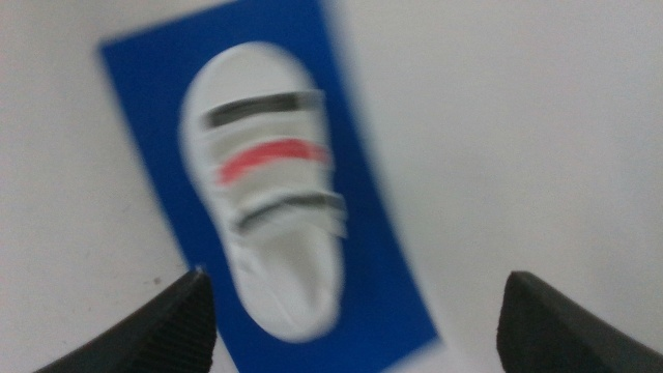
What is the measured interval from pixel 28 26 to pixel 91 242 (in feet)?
0.311

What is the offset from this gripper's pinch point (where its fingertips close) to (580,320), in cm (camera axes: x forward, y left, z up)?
(-2.7, -4.3, 0.6)

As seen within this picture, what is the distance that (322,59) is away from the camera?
23.3 centimetres

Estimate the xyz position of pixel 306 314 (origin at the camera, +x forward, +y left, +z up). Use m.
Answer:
(0.213, 0.008, -0.057)

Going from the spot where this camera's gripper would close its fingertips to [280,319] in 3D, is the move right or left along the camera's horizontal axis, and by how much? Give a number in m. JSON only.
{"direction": "left", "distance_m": 0.027}

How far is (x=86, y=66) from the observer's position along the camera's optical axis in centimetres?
20.2

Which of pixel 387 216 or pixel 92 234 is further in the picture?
pixel 387 216

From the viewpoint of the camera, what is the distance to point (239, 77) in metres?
0.211

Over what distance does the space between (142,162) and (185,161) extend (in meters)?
0.019

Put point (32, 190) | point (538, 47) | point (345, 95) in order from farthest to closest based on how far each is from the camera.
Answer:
point (538, 47), point (345, 95), point (32, 190)

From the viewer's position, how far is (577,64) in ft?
0.907

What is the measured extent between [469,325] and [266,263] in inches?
5.06

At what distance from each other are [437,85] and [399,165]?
0.048 m

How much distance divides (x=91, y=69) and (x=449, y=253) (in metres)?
0.198

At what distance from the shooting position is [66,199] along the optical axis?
20.3 centimetres

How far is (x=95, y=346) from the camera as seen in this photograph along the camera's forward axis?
81 mm

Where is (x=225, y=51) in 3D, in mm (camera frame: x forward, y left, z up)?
(215, 45, 63)

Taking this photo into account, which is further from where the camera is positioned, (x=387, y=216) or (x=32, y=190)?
(x=387, y=216)

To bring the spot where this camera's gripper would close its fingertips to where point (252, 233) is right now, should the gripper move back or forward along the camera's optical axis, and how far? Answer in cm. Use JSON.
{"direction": "forward", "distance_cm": 8.1}

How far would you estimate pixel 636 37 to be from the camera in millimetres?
286

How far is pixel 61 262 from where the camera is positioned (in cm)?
20.5

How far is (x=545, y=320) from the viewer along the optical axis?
0.097 m

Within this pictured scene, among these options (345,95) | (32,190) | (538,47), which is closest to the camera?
(32,190)

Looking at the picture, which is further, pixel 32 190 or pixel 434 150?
pixel 434 150

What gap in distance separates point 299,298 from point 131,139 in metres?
0.104

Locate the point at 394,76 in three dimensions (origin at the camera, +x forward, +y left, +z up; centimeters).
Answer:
(24.5, -3.6, 5.9)

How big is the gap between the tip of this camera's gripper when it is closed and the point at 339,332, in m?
0.128
